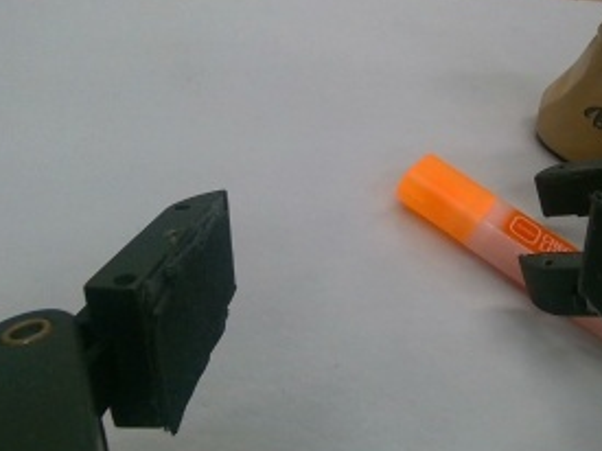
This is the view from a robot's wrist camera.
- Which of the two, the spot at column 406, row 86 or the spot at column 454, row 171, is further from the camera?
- The spot at column 406, row 86.
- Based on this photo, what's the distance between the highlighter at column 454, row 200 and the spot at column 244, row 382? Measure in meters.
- Approximately 0.104 meters.
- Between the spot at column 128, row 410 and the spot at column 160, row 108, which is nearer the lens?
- The spot at column 128, row 410.
